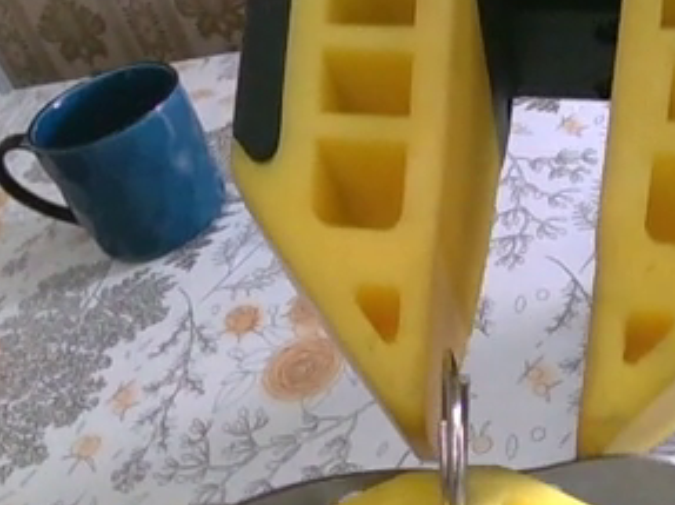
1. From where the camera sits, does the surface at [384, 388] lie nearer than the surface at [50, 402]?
yes
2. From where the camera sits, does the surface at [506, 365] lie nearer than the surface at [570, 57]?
no
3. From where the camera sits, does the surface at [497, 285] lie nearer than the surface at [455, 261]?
no
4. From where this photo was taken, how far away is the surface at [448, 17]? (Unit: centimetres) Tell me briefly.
I'd say 10.4 cm.
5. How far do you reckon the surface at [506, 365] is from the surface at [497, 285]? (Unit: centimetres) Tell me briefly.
The distance is about 5.1 cm.
